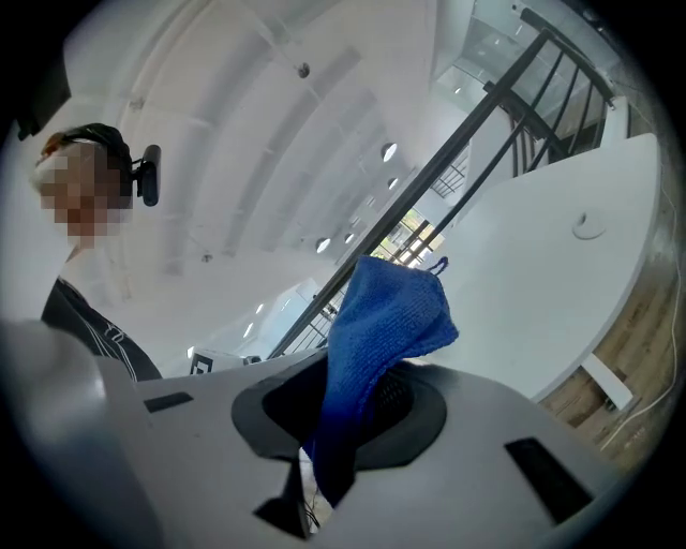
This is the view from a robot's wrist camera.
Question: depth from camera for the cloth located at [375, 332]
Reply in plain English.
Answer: The camera is separated from the cloth located at [375, 332] by 0.08m.

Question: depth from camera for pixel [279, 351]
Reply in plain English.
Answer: The camera is separated from pixel [279, 351] by 1.24m.

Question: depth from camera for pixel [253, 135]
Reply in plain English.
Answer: The camera is separated from pixel [253, 135] by 2.13m.

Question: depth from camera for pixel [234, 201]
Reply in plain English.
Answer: The camera is separated from pixel [234, 201] by 2.81m.

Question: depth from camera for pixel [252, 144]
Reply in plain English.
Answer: The camera is separated from pixel [252, 144] by 2.24m.

